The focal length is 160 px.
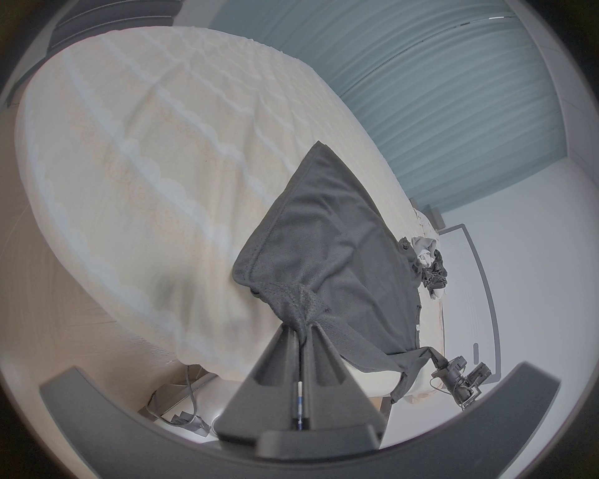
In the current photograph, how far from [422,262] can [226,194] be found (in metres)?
0.849

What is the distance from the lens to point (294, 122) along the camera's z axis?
27.1 centimetres

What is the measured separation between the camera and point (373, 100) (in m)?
1.072

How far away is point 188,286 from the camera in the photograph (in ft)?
0.318

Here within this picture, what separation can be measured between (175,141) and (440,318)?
1542 mm

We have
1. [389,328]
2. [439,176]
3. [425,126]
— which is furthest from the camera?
[439,176]

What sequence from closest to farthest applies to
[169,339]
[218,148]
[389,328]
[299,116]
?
[169,339] → [218,148] → [389,328] → [299,116]

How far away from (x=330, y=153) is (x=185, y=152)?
26.4cm

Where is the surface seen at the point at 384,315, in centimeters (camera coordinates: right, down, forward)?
(15.3, 13.3, 25.1)

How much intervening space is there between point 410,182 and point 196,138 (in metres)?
1.983

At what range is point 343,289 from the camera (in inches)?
7.61

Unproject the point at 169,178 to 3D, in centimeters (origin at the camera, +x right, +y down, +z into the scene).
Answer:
(-10.2, -4.9, 10.4)

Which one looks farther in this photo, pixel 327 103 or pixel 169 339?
pixel 327 103

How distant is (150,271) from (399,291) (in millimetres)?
455

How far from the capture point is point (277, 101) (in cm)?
26.1

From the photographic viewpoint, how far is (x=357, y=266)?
237mm

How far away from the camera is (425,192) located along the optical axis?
1.523 m

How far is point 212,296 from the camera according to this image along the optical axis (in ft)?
0.346

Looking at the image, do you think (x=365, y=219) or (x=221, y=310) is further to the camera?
(x=365, y=219)

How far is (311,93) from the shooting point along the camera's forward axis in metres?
0.469

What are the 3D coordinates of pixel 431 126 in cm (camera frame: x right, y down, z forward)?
(121.4, -103.3, 102.2)

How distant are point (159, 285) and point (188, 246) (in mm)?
34

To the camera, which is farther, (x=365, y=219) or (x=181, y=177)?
(x=365, y=219)
